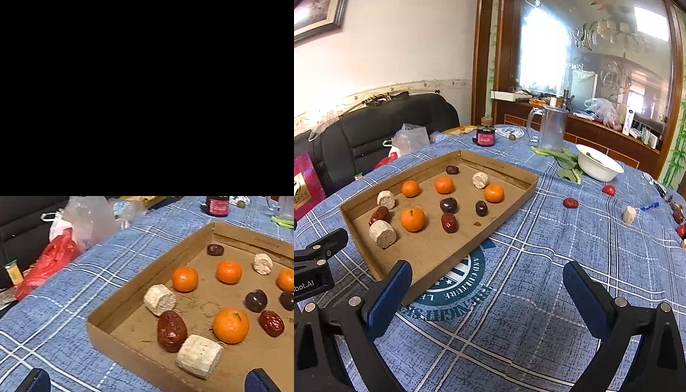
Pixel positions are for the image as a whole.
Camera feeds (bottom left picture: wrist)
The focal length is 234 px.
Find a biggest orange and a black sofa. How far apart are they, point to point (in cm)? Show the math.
Biggest orange: at (231, 326), depth ≈ 20.5 cm
Black sofa: at (16, 228), depth ≈ 87.6 cm
Offset across the image ≈ 74.0 cm
Depth offset = 87.6 − 20.5 = 67.1 cm
Straight-line distance = √(offset across the image² + depth offset²) = √(74.0² + 67.1²) = 99.9 cm
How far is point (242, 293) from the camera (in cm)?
28.2
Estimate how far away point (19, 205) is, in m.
0.869
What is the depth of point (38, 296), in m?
0.263
